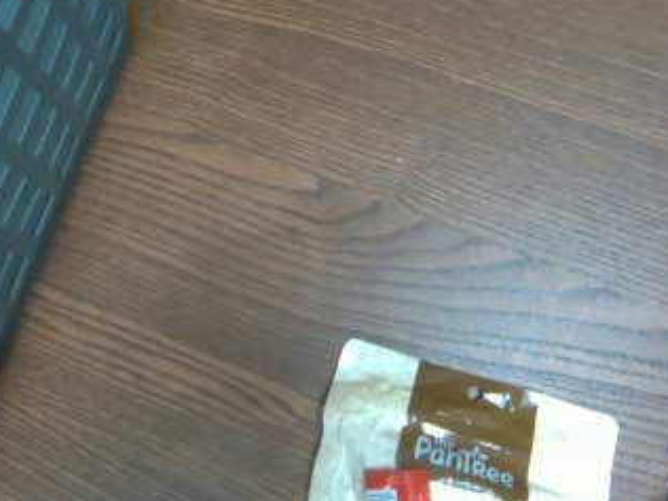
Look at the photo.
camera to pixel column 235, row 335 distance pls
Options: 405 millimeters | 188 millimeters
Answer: 405 millimeters
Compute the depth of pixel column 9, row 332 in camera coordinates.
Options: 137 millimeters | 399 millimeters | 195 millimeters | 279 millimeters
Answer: 399 millimeters
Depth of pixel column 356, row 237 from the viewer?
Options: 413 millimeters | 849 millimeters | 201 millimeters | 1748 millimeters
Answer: 413 millimeters
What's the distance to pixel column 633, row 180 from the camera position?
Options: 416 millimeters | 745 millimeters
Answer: 416 millimeters
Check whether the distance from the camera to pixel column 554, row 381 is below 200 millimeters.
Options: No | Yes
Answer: No
